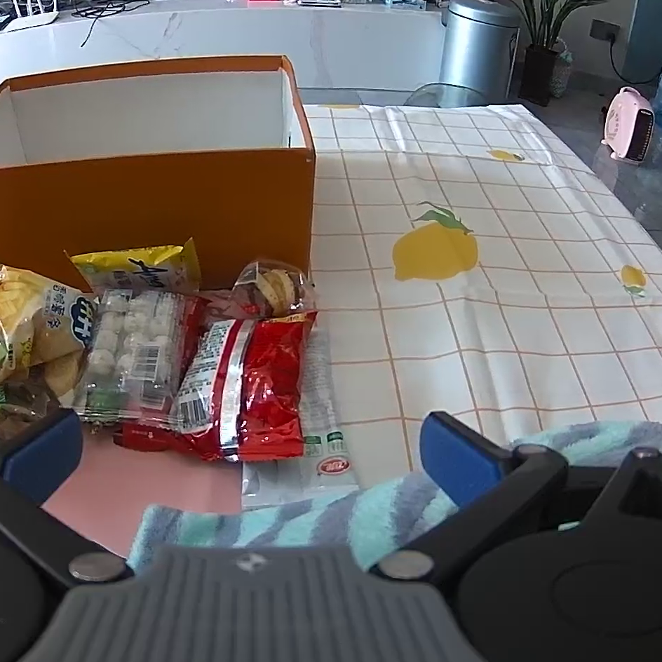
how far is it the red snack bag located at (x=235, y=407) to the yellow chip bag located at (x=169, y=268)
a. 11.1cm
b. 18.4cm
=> a
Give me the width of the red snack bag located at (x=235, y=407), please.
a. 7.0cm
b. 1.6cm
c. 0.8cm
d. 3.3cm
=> a
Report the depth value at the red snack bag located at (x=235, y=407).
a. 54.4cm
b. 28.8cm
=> b
